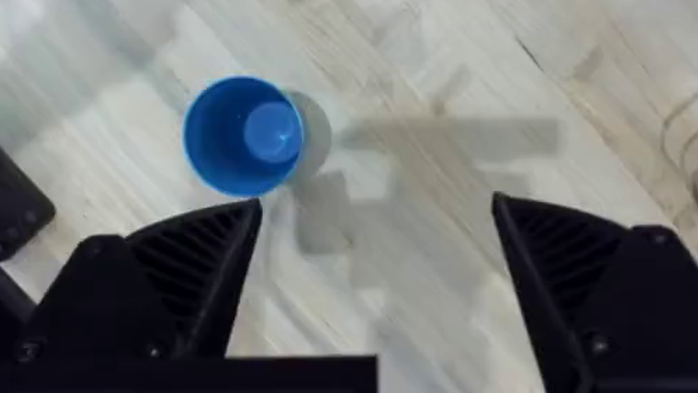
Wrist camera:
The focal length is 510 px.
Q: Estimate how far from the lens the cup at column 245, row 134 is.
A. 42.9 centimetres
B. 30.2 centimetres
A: A
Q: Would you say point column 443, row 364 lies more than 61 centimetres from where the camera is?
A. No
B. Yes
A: A
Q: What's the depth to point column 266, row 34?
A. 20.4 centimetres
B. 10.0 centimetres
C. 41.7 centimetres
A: C
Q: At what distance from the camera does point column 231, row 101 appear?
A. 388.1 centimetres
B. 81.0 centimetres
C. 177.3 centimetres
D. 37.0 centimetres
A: D
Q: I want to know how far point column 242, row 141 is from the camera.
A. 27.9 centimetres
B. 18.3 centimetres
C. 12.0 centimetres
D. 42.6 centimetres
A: D
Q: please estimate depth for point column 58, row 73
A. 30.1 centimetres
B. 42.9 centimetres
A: B
